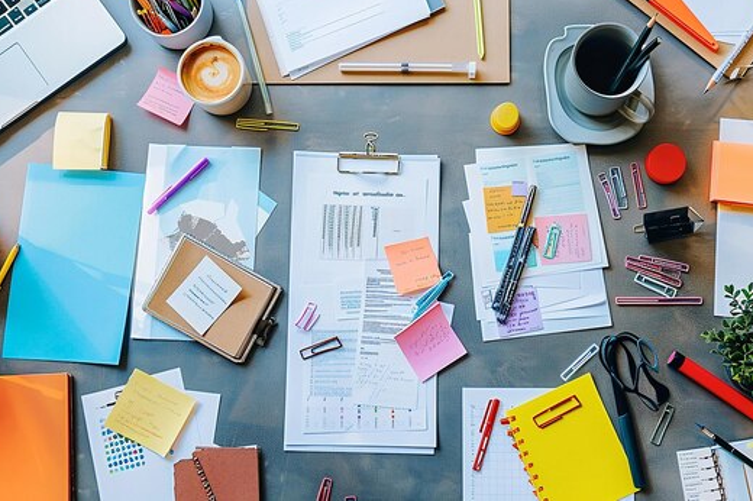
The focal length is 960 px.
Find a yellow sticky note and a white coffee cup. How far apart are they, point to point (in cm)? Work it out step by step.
Yellow sticky note: pixel (151, 413), depth: about 99.4 cm
White coffee cup: pixel (601, 73), depth: about 99.2 cm
Difference across the image: about 58.2 cm
Depth difference = 99.4 - 99.2 = 0.2 cm
Straight-line distance = sqrt(difference across the image^2 + depth difference^2) = sqrt(58.2^2 + 0.2^2) = 58.2 cm
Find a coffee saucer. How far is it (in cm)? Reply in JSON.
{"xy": [568, 112], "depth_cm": 100.3}
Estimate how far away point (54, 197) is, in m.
1.030
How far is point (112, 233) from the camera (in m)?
1.021
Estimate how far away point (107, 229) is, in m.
1.022
